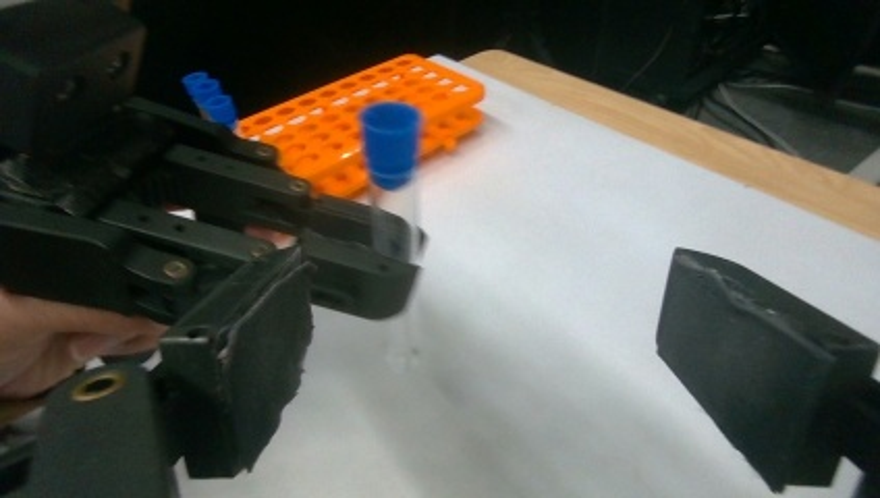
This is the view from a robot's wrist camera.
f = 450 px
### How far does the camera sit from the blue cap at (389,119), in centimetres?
Roughly 11.4 cm.

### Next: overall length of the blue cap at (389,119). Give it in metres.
Roughly 0.022 m.

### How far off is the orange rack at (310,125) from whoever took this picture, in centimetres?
Roughly 39.1 cm.

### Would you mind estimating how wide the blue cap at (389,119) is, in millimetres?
Roughly 13 mm.

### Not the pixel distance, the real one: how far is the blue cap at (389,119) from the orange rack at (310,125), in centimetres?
Roughly 30.4 cm.

